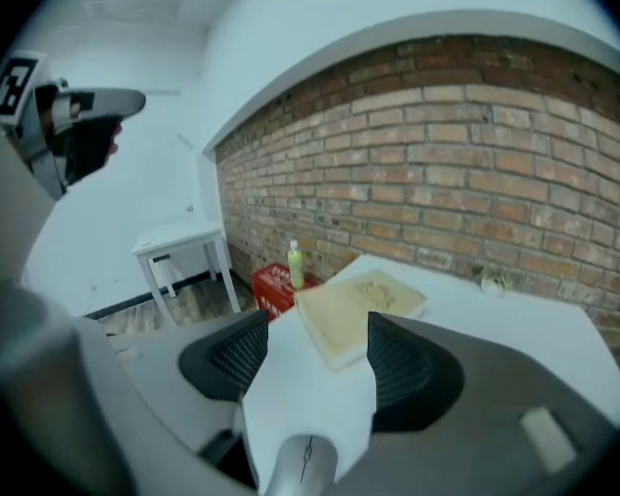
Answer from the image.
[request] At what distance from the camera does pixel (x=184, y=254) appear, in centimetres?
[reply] 152
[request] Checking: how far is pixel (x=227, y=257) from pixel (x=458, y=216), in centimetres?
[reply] 203
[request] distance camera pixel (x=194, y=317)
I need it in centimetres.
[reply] 121
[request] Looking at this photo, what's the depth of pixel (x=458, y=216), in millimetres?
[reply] 326
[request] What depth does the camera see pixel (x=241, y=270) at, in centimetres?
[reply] 162
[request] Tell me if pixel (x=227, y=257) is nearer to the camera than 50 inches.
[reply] no
